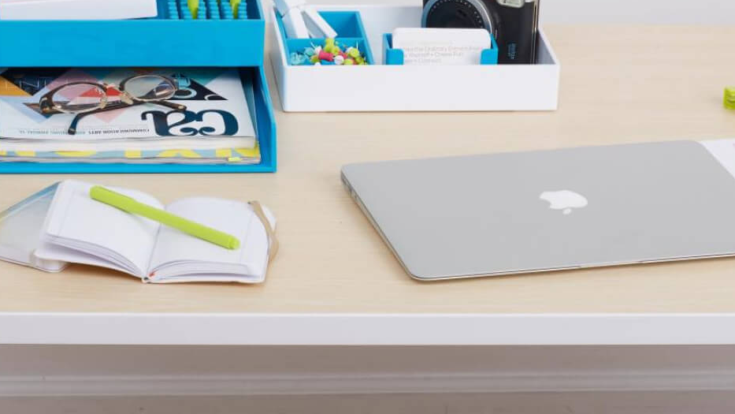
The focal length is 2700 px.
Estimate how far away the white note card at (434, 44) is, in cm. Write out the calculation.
Opposite edges: (389, 46), (491, 46)
Physical size across the view ≈ 9.0 cm
Size in the image = 491 - 389 = 102 px
Distance from the camera = focal length * physical size / size in the image = 2700 * 9.0 / 102 = 238.2 cm
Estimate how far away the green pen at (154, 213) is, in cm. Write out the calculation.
Opposite edges: (88, 189), (238, 246)
Physical size across the view ≈ 12.6 cm
Size in the image = sqrt((238 - 88)^2 + (246 - 189)^2) = 160 px
Distance from the camera = focal length * physical size / size in the image = 2700 * 12.6 / 160 = 212.6 cm
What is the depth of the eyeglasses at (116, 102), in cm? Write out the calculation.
Opposite edges: (32, 100), (203, 99)
Physical size across the view ≈ 14.8 cm
Size in the image = sqrt((203 - 32)^2 + (100 - 99)^2) = 171 px
Distance from the camera = focal length * physical size / size in the image = 2700 * 14.8 / 171 = 233.7 cm
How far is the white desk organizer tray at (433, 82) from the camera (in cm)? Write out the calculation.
Opposite edges: (272, 60), (557, 60)
Physical size across the view ≈ 25.1 cm
Size in the image = 557 - 272 = 285 px
Distance from the camera = focal length * physical size / size in the image = 2700 * 25.1 / 285 = 237.8 cm
